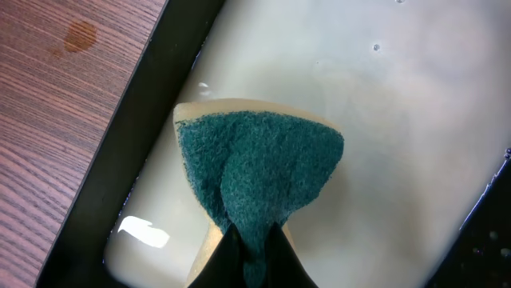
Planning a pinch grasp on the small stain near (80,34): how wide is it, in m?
About 0.018 m.
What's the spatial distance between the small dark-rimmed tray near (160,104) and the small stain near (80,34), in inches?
I'd say 2.6 in.
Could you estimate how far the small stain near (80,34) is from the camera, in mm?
Estimated at 143 mm.
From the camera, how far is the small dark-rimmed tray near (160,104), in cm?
It's 12.9 cm away.
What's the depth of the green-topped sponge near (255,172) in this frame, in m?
Depth: 0.090 m.
